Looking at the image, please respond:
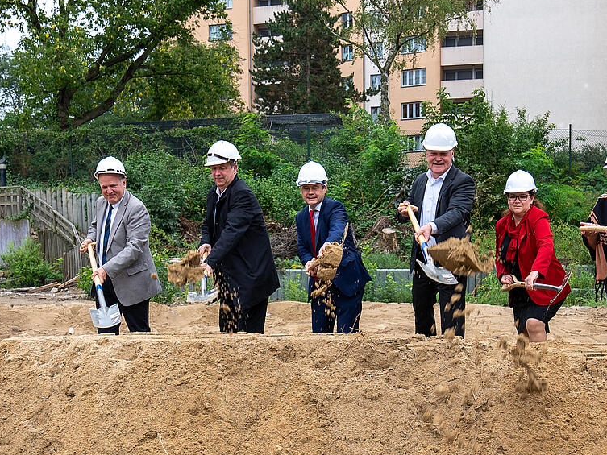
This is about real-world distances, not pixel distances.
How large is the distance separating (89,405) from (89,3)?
1747cm

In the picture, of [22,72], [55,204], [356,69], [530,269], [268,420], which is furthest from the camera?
[356,69]

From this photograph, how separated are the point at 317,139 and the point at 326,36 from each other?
1905cm

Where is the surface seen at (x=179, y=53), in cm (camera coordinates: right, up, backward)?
(-370, 521, -2071)

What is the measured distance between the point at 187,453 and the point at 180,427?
159 mm

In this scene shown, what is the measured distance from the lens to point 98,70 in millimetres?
19917

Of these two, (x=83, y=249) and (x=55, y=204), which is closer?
(x=83, y=249)

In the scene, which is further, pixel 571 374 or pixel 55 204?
pixel 55 204

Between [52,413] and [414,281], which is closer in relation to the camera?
[52,413]

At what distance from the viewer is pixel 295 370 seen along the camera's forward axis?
3771 mm

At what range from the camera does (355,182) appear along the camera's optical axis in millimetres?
14702

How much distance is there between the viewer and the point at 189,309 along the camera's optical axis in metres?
9.90

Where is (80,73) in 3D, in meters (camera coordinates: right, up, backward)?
(-5.88, 4.06, -18.37)

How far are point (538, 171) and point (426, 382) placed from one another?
11667 millimetres

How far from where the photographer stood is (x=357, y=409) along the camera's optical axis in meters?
3.52

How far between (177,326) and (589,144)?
1553 centimetres

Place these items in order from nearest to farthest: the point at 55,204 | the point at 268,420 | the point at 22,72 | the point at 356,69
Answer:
the point at 268,420
the point at 55,204
the point at 22,72
the point at 356,69

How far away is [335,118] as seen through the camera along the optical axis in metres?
17.5

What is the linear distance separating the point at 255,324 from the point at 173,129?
13285mm

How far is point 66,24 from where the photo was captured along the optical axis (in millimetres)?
18661

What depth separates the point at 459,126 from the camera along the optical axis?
14282 mm

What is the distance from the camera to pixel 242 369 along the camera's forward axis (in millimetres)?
3806

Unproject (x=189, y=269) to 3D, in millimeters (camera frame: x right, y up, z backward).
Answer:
(-796, -293, -4816)
